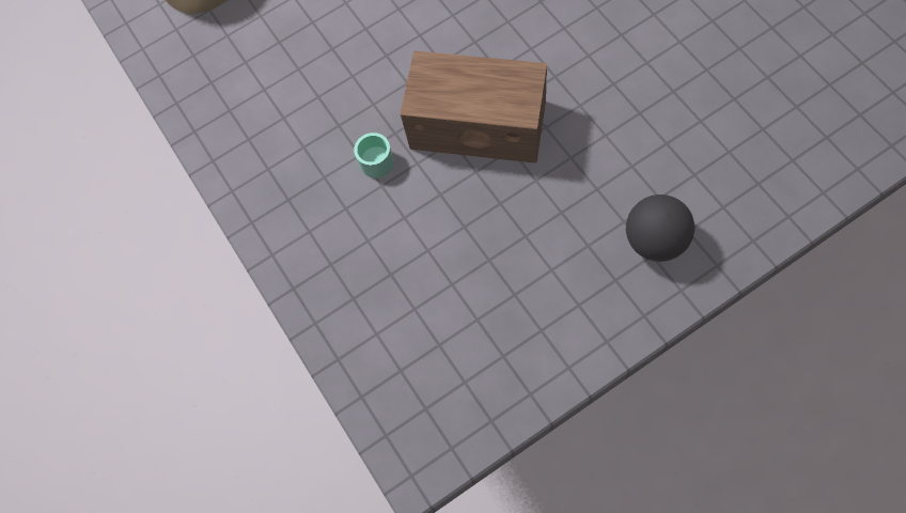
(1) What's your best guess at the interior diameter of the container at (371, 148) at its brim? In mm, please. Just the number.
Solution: 25
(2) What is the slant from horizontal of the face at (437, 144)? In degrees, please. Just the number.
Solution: 90
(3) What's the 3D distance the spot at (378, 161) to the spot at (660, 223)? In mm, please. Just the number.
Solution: 238
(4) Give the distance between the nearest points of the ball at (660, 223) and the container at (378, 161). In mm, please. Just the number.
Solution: 206
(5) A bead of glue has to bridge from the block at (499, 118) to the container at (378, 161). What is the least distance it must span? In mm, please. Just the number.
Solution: 16
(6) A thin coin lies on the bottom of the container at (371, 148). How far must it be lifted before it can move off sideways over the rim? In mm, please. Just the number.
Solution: 20
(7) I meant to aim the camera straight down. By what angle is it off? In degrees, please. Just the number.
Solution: 22
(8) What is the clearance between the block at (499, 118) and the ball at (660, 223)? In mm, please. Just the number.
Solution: 94
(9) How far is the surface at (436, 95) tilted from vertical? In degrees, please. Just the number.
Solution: 90
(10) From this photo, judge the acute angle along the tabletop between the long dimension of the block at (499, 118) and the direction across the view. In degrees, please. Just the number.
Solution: 10
